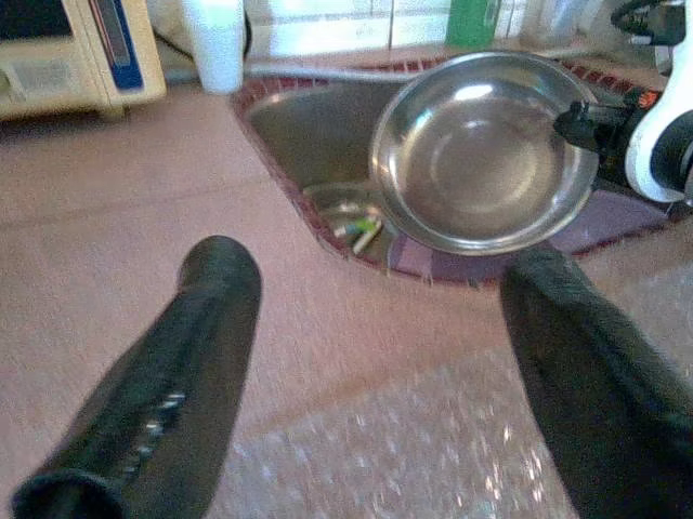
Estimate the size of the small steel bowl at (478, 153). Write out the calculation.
Actual size ≈ 15.8 cm
Edges: (370, 153), (595, 153)
Apparent size = 595 − 370 = 225 px
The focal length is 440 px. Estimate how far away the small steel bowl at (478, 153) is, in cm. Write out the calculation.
Distance from the camera = focal length × actual size / apparent size = 440 × 15.8 / 225 = 30.9 cm
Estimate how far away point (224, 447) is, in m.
0.074
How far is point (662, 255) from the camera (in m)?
0.235
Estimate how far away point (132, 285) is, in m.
0.205
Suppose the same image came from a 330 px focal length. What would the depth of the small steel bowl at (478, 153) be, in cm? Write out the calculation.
Distance from the camera = focal length × actual size / apparent size = 330 × 15.8 / 225 = 23.2 cm
